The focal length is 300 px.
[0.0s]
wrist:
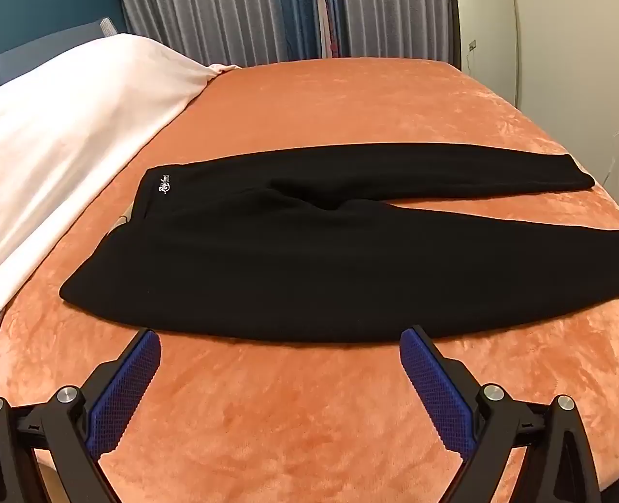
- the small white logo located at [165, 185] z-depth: 48.0 cm
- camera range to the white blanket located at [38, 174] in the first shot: 45.0 cm
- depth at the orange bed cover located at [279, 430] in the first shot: 20.5 cm
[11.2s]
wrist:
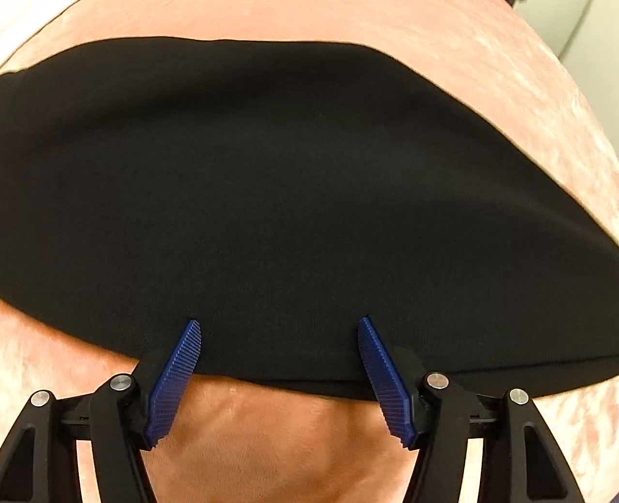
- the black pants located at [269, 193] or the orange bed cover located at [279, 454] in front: the orange bed cover
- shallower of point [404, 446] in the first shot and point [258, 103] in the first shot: point [404, 446] in the first shot
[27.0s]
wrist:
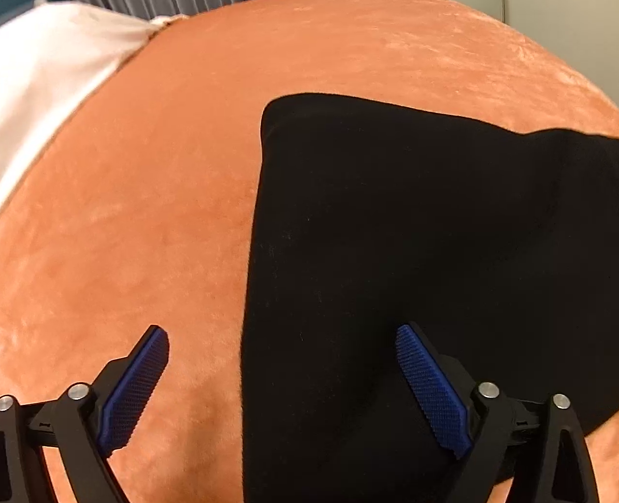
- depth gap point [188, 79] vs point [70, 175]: 10.3 cm
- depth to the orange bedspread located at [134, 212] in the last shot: 24.3 cm
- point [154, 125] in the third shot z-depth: 33.2 cm
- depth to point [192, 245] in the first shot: 35.9 cm
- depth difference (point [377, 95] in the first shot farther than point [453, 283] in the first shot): 52.4 cm
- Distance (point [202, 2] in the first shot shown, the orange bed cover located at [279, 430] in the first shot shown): 239.9 cm
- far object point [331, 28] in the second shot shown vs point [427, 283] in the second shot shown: point [331, 28] in the second shot shown
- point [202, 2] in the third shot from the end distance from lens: 149.3 cm
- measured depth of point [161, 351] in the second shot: 8.6 cm
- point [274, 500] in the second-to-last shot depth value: 9.5 cm
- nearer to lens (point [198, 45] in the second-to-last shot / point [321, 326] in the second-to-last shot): point [321, 326] in the second-to-last shot
